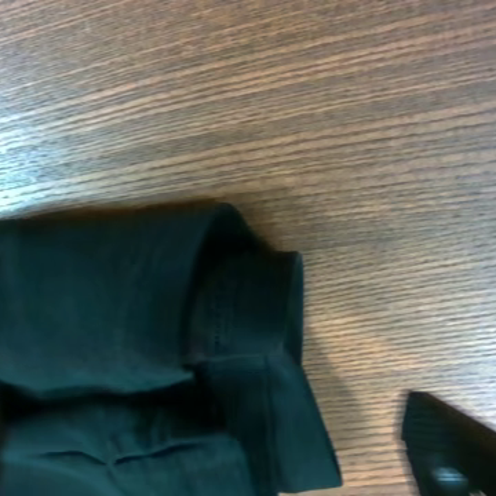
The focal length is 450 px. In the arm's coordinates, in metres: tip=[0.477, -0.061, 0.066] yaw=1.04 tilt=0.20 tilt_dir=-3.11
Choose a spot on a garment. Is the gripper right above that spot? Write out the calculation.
Garment: pixel (119, 317)
Where the gripper would land: (228, 313)
Gap right in the image ≈ -0.037 m
Gap up in the image ≈ -0.004 m
Image right, in the arm's axes = (cos(yaw), sin(yaw)) = (cos(1.04), sin(1.04)) = (0.506, 0.862)
Image up, in the arm's axes = (-sin(yaw), cos(yaw)) = (-0.862, 0.506)
Move = gap right · image right + gap up · image up = -0.037 · (0.506, 0.862) + (-0.004) · (-0.862, 0.506) = (-0.015, -0.034) m
New position = tip + move = (0.477, -0.061) + (-0.015, -0.034) = (0.462, -0.095) m
Distance to move = √((-0.015)² + (-0.034)²) = 0.037 m
Lined up (within 0.02 m)? 0.037 ≥ 0.02, so no
